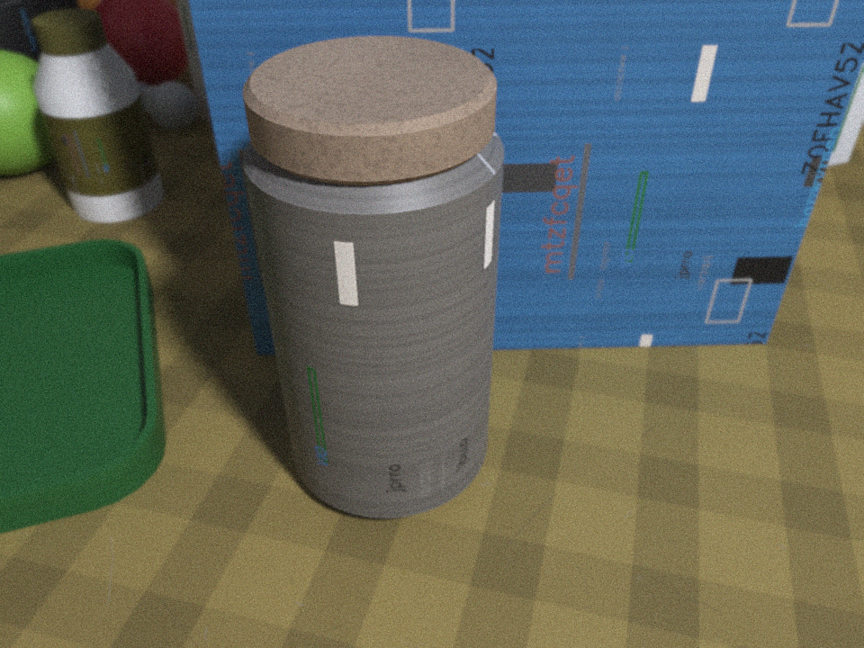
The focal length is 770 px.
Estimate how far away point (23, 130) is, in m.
0.414
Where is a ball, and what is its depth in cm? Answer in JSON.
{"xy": [146, 38], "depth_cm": 50.2}
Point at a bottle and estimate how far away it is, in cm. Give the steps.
Position in the image: (94, 119)
Opposite edges: (46, 129), (139, 98)
Size in pixels = √((139 − 46)² + (129 − 98)²) = 98 px
Actual size ≈ 4.7 cm
Depth = focal length × actual size / size in pixels = 770 × 4.7 / 98 = 36.9 cm
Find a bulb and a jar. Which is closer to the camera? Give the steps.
Bulb: at (169, 103), depth ≈ 47.3 cm
Jar: at (379, 262), depth ≈ 18.6 cm
Comparison: 18.6 < 47.3
Answer: jar
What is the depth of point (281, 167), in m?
0.182
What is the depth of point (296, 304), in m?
0.202
